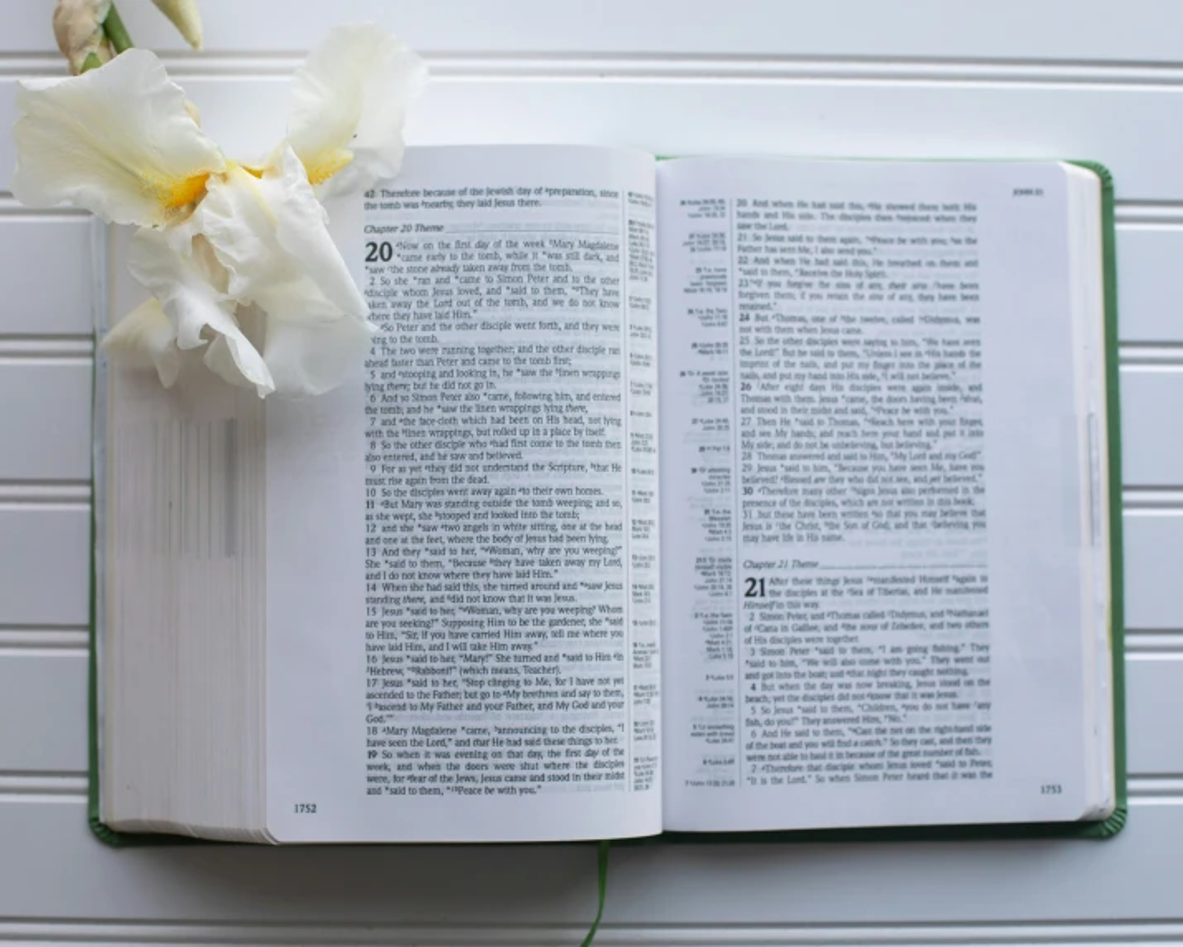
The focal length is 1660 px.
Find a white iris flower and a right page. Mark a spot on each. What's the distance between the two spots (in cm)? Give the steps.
White iris flower: pixel (227, 207), depth ≈ 49.6 cm
Right page: pixel (877, 497), depth ≈ 54.9 cm
Difference in the image plane ≈ 22.2 cm
Depth difference = 54.9 - 49.6 = 5.3 cm
Distance = √(difference in the image plane² + depth difference²) = √(22.2² + 5.3²) = 22.8 cm
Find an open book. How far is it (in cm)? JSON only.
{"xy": [641, 519], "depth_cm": 53.0}
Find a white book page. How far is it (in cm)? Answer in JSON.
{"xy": [475, 515], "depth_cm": 52.5}
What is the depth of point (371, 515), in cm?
52.9
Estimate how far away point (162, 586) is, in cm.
53.4
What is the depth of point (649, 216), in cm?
53.8
